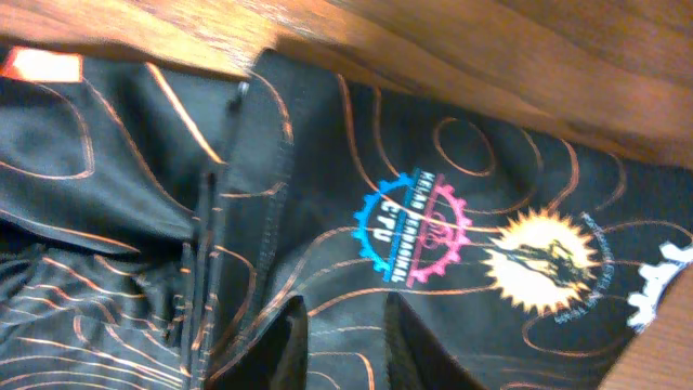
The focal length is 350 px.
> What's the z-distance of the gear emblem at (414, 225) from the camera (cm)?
13
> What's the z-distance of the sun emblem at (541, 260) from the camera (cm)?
14
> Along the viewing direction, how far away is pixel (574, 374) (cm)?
15
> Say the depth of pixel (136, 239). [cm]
14
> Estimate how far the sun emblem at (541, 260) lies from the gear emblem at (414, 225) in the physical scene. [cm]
5
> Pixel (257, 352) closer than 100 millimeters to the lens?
Yes.
